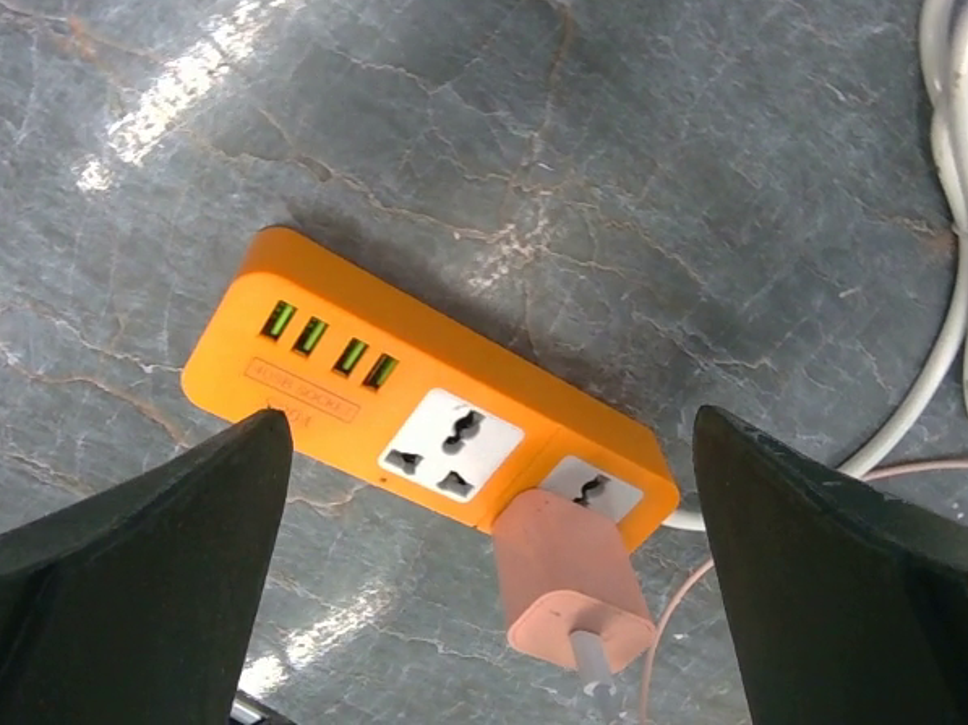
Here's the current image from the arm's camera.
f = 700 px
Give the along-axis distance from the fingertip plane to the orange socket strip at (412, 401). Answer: 3.5 centimeters
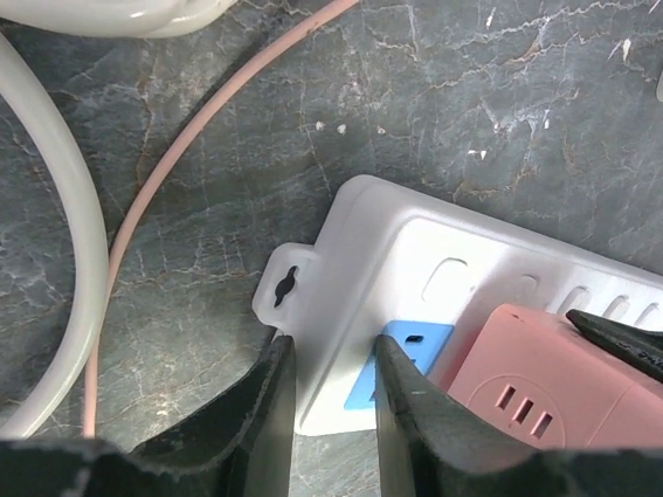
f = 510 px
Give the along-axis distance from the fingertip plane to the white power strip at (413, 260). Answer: 1.1 centimeters
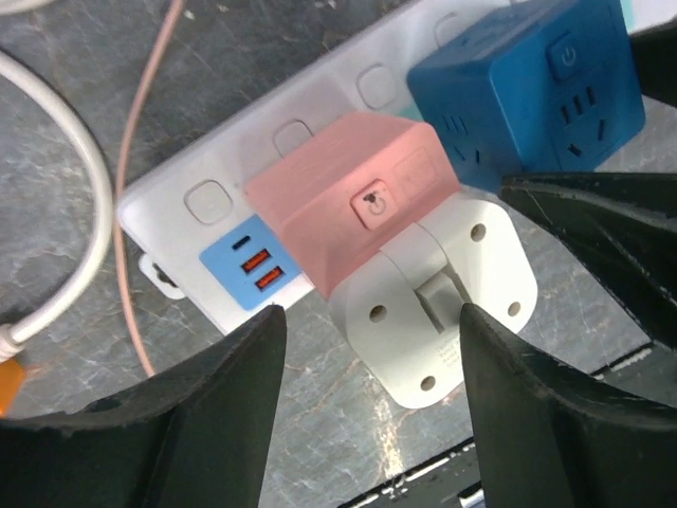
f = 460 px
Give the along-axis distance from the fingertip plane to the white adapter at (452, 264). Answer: 0.7 centimeters
